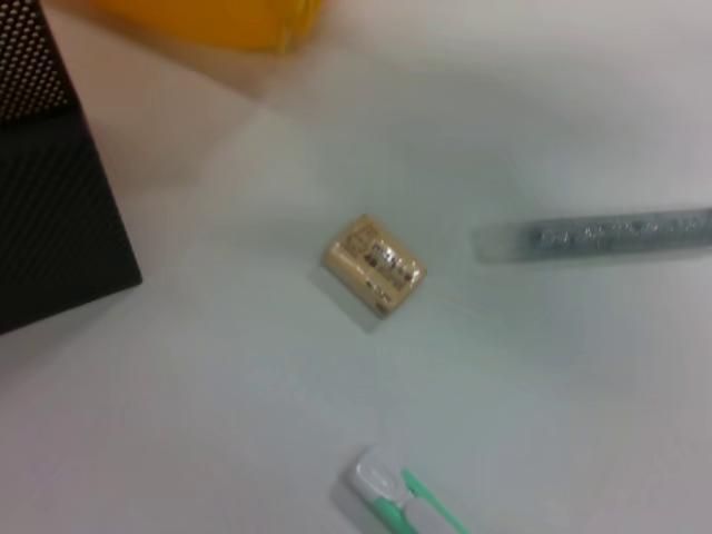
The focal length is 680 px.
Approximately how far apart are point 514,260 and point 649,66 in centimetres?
12.2

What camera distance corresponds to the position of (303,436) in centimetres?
22.7

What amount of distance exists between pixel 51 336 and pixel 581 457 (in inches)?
7.31

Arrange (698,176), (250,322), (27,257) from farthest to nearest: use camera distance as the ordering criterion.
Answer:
(698,176) → (250,322) → (27,257)

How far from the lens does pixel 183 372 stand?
0.743ft

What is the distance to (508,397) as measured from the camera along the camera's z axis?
24.5 centimetres

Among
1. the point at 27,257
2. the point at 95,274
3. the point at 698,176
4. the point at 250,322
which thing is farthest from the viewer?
the point at 698,176

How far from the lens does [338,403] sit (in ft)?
0.763

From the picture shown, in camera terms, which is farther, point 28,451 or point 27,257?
point 28,451

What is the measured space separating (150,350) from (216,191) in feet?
0.206

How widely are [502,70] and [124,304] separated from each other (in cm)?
18.3

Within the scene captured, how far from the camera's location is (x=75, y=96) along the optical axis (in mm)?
133

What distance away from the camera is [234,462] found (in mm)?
220

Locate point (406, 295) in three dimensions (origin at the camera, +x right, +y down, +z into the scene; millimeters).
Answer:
(20, 9, 238)

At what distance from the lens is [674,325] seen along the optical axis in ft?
0.877

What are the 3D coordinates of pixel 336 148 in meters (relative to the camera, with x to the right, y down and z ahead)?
(-0.005, -0.048, 0.265)

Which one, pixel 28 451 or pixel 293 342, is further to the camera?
pixel 293 342

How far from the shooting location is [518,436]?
241 mm

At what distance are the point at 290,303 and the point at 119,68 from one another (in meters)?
0.112

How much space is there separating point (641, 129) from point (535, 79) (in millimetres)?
51

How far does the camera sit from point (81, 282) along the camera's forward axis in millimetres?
208

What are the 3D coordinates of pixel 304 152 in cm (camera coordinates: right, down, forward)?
(-1.7, -4.5, 26.2)

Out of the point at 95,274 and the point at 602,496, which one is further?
the point at 602,496
